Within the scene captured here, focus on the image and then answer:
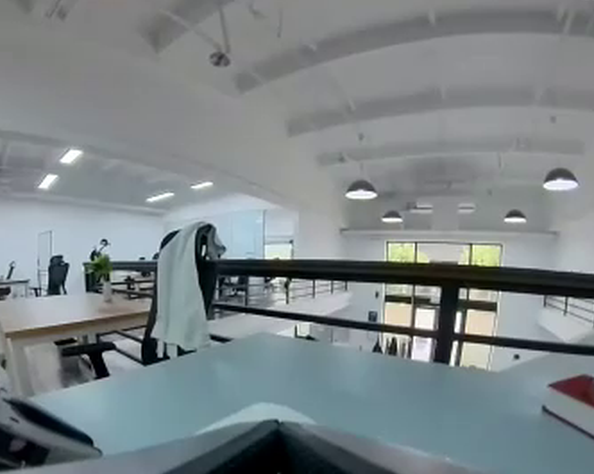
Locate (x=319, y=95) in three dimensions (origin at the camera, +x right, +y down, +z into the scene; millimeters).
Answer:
(368, -2326, 4325)

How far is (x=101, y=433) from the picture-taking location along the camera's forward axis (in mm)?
286

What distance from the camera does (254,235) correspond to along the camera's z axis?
5436 mm

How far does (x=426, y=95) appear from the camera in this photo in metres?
4.045

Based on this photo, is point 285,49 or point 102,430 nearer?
point 102,430

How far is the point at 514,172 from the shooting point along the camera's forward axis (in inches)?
196.08

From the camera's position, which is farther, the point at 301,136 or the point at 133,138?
the point at 301,136

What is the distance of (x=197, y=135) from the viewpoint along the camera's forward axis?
140.07 inches

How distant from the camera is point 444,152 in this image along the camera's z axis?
197.28 inches

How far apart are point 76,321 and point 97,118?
2.474 meters

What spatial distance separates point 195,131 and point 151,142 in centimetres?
71.8

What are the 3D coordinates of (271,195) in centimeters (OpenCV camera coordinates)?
(-46.5, -74.9, 491.2)

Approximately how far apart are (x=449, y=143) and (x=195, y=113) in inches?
177.93

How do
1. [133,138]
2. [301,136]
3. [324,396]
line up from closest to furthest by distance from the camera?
1. [324,396]
2. [133,138]
3. [301,136]

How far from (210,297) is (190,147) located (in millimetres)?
3108

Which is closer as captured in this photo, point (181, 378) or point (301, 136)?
point (181, 378)

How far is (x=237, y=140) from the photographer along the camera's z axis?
13.700 feet

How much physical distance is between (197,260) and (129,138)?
265.6cm

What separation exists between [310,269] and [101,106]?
302.6cm

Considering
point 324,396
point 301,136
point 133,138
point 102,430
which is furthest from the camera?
point 301,136

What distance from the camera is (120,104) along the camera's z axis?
2.653m

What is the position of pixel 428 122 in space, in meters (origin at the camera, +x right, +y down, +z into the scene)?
(2.287, -2.076, 4.495)

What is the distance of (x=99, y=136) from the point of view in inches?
97.09
